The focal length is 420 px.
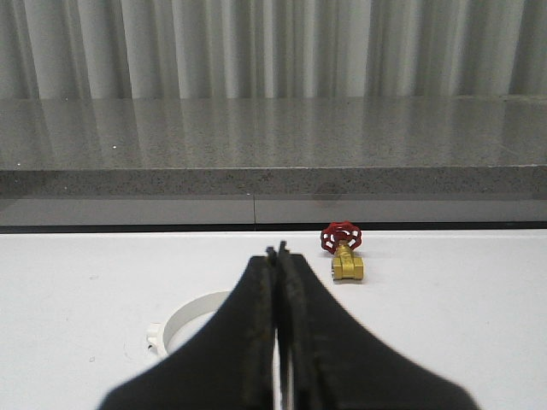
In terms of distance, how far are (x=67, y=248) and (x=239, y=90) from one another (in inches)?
26.27

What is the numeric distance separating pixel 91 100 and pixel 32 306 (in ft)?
2.71

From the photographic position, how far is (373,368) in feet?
0.22

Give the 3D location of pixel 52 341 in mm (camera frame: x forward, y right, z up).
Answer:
(400, -210, -147)

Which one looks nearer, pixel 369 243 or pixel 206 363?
pixel 206 363

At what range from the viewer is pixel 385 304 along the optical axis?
442 mm

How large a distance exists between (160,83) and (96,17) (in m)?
0.22

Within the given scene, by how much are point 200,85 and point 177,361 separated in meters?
1.12

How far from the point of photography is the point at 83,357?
379 mm

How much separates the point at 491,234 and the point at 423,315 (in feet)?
0.74

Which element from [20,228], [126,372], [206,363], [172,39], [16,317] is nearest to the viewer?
[206,363]

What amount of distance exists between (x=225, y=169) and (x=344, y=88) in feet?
2.15

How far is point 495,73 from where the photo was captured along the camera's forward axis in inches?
43.19

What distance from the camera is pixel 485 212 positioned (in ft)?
1.93

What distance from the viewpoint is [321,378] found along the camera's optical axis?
0.06 m

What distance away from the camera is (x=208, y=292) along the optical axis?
46.9cm

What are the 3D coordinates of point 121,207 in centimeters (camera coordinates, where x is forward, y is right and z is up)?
(60.2, -21.8, -3.1)

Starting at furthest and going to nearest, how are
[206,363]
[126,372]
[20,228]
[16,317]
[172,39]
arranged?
[172,39] > [20,228] > [16,317] > [126,372] > [206,363]

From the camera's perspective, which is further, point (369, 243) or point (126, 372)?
point (369, 243)

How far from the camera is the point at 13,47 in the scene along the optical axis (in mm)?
1094

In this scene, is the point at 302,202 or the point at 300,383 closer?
the point at 300,383

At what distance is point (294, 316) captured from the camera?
0.285 feet

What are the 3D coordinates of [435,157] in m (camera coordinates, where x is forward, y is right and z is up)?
(0.594, 0.227, 0.040)
